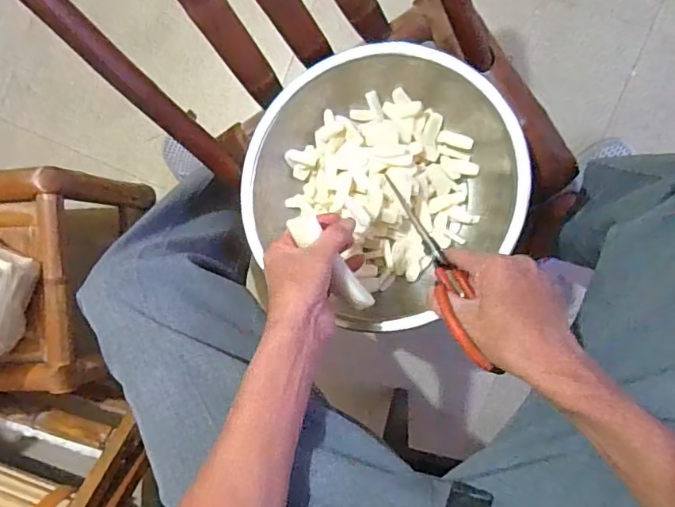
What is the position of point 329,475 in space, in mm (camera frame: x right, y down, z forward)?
(-7, 201, 469)

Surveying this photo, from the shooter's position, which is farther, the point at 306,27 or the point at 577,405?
the point at 306,27

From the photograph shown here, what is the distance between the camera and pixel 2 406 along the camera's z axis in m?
0.903

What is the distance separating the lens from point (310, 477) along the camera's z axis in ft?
1.535

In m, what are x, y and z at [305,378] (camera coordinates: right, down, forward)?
(-0.028, 0.111, 0.459)

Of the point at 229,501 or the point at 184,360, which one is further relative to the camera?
the point at 184,360

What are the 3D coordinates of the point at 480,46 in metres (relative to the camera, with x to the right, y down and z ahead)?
(0.174, -0.252, 0.632)

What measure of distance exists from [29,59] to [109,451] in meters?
0.814

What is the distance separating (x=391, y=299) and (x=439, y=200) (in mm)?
149

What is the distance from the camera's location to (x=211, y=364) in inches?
19.51

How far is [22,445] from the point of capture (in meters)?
1.140

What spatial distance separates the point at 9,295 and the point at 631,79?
3.563 ft

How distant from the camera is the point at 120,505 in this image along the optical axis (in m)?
0.852

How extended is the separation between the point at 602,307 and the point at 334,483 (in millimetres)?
292

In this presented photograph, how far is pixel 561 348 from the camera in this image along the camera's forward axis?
1.275ft

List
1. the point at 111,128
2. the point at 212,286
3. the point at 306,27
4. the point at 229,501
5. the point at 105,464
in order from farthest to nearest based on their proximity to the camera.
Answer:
1. the point at 111,128
2. the point at 105,464
3. the point at 306,27
4. the point at 212,286
5. the point at 229,501

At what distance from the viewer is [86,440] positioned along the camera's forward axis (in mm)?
901

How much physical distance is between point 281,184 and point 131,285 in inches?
10.24

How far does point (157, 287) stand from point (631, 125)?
831 millimetres

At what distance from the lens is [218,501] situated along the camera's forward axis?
0.401m

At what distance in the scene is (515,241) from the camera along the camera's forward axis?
568 millimetres

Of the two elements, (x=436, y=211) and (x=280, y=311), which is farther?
(x=436, y=211)

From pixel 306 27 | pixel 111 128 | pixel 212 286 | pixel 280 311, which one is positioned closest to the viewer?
pixel 280 311
